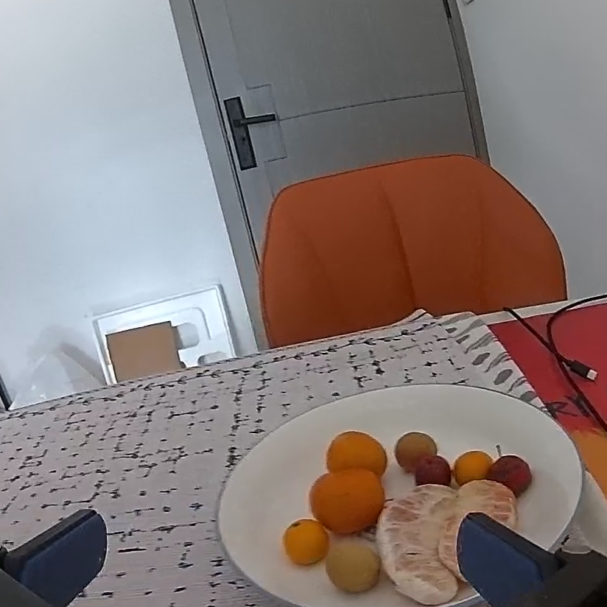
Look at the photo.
Prompt: Printed on a clear overhead transparency and flipped over, which side of the small orange fruit @ <306, 540> would the brown fruit @ <412, 447> show up on, left or right?
[A] left [B] right
Response: [A] left

Prompt: If a text caption were centered exactly between the brown fruit @ <412, 447> and the small orange fruit @ <306, 540>, on which side of the caption would the brown fruit @ <412, 447> be: right or left?
[A] right [B] left
Response: [A] right

Prompt: Discarding the one that sits higher in the picture, which of the brown fruit @ <412, 447> or the small orange fruit @ <306, 540> is kept?
[A] the brown fruit [B] the small orange fruit
Response: [B] the small orange fruit

